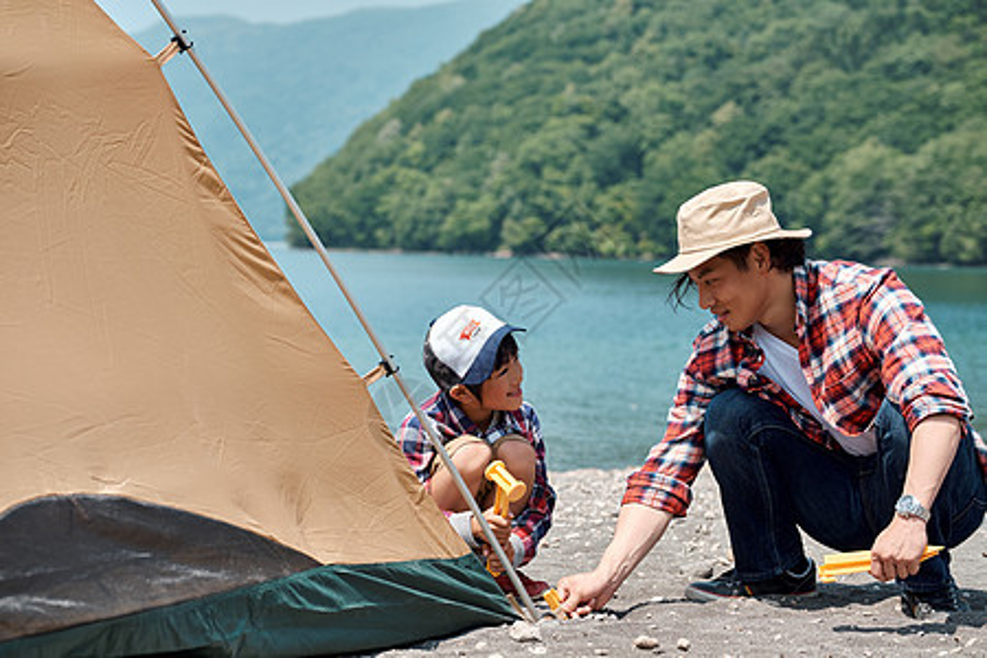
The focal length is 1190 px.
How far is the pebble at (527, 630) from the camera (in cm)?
351.9
